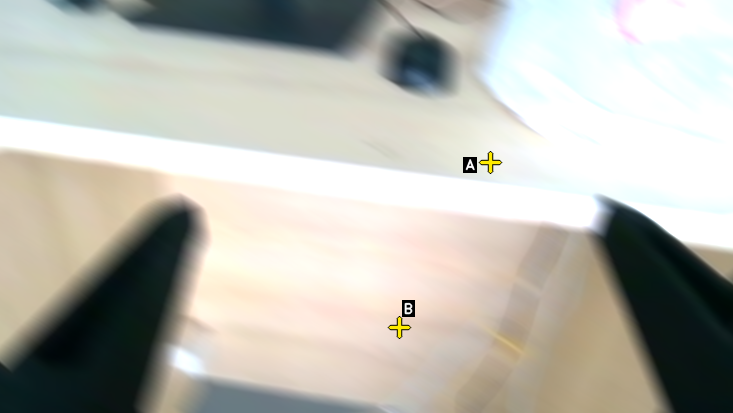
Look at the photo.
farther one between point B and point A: point B
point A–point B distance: 28 inches
